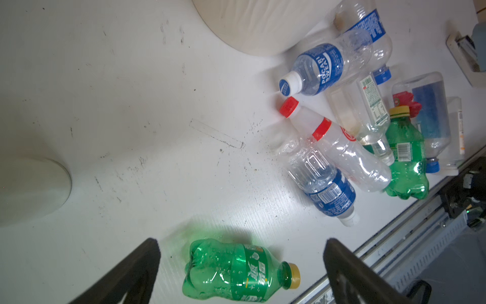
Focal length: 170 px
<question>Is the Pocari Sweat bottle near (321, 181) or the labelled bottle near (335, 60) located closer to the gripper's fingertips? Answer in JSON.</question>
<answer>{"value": "Pocari Sweat bottle"}</answer>
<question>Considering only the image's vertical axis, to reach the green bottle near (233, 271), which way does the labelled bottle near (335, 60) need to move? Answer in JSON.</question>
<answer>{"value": "down"}</answer>
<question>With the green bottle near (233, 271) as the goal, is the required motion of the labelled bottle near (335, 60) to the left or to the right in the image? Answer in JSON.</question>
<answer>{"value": "left"}</answer>
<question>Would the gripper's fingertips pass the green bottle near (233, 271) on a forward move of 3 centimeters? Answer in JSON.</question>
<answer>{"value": false}</answer>
